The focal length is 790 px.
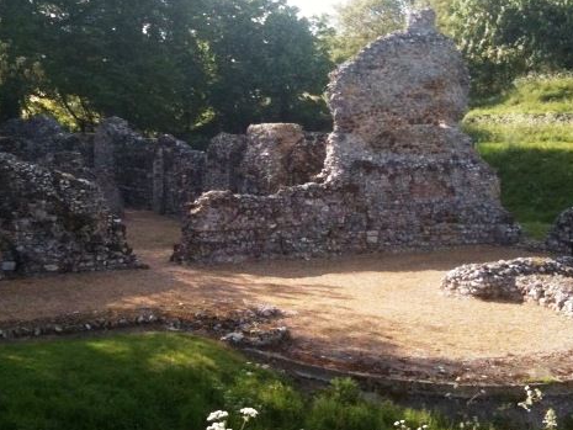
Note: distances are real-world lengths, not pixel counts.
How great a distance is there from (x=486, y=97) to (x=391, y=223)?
87.0 feet

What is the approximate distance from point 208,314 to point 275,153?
11245 mm

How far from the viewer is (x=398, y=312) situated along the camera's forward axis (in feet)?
48.6

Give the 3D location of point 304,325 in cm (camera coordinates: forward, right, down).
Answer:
(1349, 31, 188)

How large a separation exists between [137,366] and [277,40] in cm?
3301

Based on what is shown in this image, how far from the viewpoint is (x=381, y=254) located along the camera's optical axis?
21265mm

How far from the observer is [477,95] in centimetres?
4694

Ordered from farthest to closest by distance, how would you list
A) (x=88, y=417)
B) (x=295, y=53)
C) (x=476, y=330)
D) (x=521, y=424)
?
(x=295, y=53)
(x=476, y=330)
(x=521, y=424)
(x=88, y=417)

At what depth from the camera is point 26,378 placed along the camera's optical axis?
963cm

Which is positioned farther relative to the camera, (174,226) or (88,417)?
(174,226)

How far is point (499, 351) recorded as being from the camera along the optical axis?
1263 centimetres

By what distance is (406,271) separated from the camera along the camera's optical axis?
19037 mm

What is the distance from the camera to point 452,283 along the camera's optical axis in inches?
662

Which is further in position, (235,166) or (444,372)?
(235,166)

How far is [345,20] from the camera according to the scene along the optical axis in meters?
69.1

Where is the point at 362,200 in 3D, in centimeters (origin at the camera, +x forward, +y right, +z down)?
(2157, 205, -40)

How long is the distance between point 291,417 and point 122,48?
2991cm

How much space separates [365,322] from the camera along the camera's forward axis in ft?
45.8

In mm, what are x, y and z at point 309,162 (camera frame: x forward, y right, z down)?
(25411, 741, -1702)

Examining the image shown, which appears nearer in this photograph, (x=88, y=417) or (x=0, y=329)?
(x=88, y=417)

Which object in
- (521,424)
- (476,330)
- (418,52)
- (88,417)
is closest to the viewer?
(88,417)

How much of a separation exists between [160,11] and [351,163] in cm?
2029

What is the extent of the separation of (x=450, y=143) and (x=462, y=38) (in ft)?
75.8
